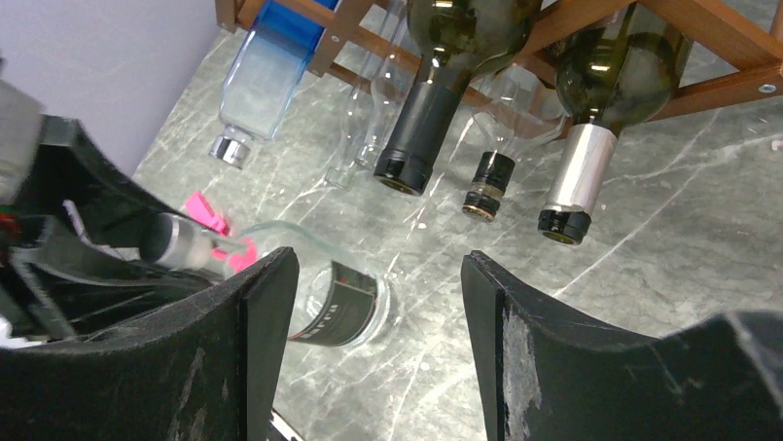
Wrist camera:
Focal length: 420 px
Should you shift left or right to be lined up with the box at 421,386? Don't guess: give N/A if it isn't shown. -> N/A
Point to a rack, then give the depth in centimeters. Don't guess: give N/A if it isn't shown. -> 716,32, 21.7 centimeters
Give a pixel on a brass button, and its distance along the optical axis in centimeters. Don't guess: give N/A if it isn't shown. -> N/A
